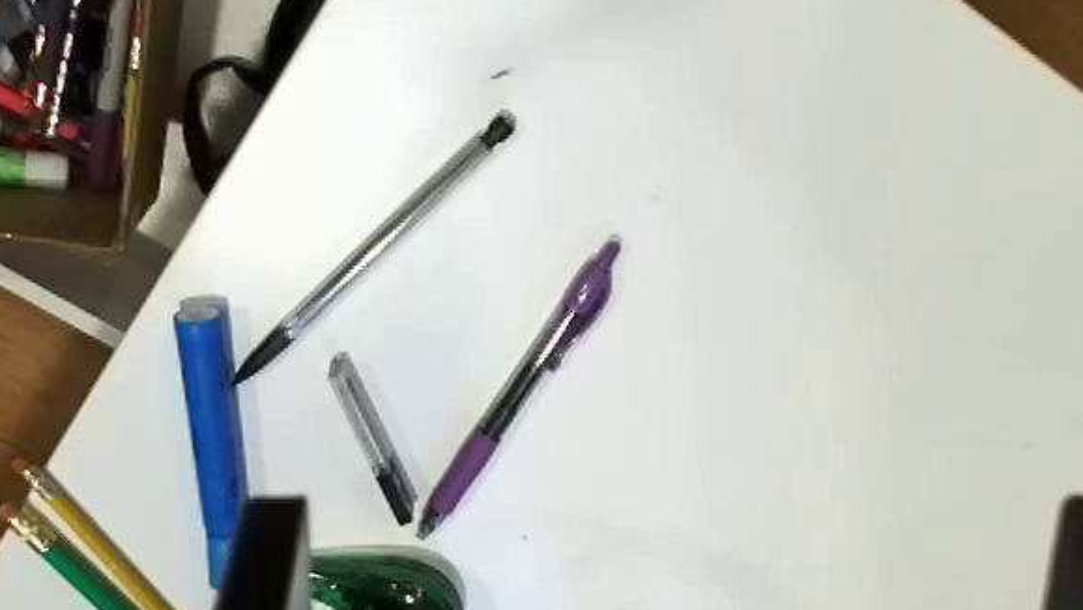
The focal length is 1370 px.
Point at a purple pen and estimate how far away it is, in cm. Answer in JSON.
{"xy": [592, 285], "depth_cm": 50.1}
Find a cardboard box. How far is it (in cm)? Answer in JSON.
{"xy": [17, 214], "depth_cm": 72.8}
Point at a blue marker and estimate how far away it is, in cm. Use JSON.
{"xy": [201, 322], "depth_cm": 49.9}
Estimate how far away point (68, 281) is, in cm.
83.6
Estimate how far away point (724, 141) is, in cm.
48.4
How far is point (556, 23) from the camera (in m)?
0.47
